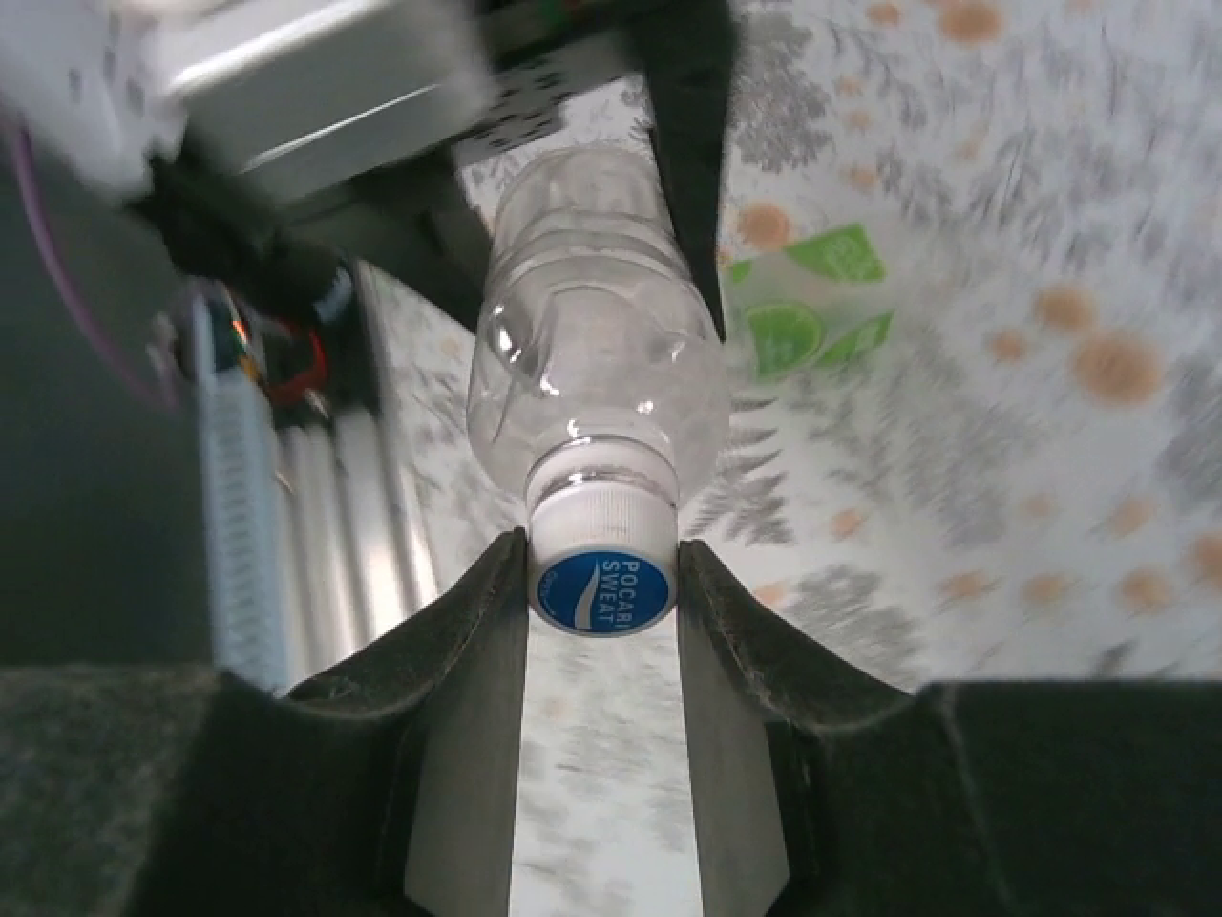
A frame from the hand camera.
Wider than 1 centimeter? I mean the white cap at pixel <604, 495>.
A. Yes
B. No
A. Yes
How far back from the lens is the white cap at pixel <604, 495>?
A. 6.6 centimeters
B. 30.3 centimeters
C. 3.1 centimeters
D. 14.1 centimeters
D. 14.1 centimeters
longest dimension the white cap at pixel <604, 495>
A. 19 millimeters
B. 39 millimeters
B. 39 millimeters
